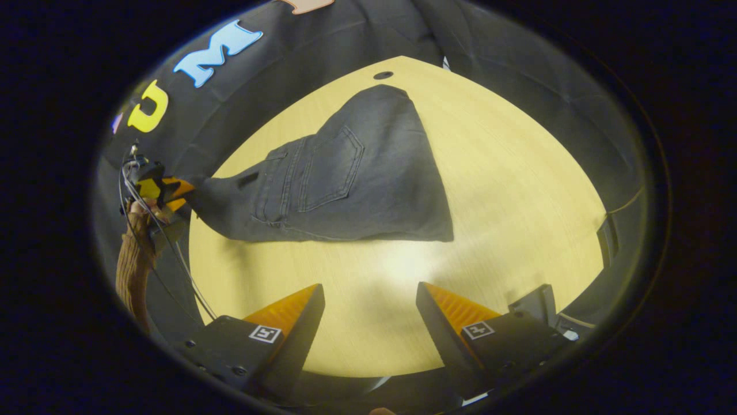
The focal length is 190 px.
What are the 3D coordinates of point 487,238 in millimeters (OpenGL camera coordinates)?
(127, -32, -169)

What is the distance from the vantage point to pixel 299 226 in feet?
0.772

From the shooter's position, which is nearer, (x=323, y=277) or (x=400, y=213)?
(x=400, y=213)

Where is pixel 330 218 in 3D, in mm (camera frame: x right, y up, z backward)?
(-45, -8, -206)

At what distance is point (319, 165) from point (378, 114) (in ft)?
0.350

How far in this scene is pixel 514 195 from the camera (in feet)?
0.557

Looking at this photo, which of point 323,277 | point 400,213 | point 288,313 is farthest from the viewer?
point 323,277

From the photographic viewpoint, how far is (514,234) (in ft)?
0.514

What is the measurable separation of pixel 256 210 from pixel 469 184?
308mm

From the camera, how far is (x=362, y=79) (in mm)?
395

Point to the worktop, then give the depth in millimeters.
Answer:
(518, 190), 169 millimeters

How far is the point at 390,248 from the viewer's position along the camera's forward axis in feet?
0.693

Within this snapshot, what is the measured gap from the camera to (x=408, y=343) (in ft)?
0.511

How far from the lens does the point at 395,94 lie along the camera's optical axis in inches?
7.38

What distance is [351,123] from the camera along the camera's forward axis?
0.652ft

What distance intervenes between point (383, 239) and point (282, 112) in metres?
0.604

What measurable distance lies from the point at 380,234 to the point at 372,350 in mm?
171
